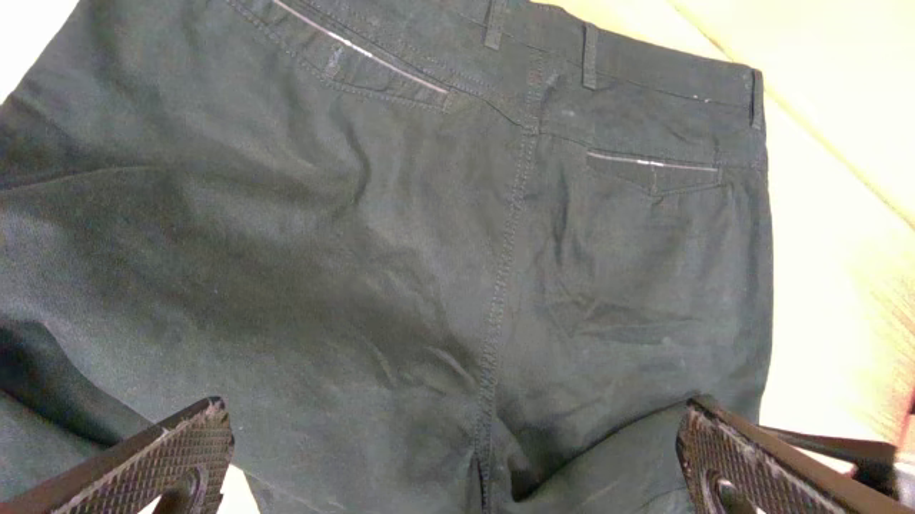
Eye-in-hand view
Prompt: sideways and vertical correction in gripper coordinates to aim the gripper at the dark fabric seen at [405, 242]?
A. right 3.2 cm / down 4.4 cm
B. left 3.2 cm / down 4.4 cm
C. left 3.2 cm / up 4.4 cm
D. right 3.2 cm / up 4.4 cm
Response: B. left 3.2 cm / down 4.4 cm

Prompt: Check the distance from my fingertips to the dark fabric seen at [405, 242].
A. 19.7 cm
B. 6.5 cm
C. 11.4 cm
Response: A. 19.7 cm

